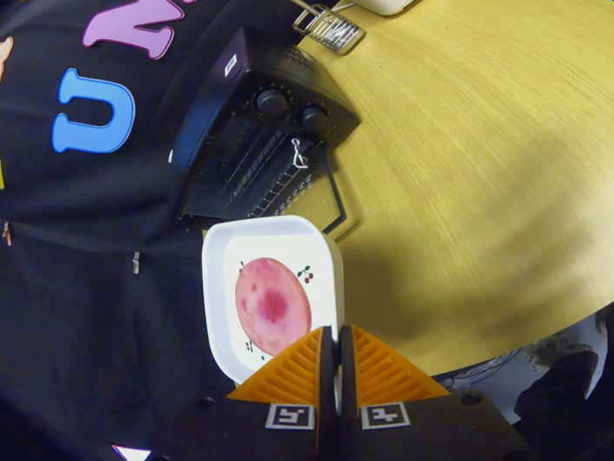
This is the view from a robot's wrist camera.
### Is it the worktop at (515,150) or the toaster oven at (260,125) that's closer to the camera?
The worktop.

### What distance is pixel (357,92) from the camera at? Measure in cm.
40.0 centimeters.

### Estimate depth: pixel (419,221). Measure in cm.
30.8 centimeters.

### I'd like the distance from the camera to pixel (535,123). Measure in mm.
195 millimeters.

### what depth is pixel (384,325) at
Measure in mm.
345 millimeters.

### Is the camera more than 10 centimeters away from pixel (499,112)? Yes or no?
Yes.

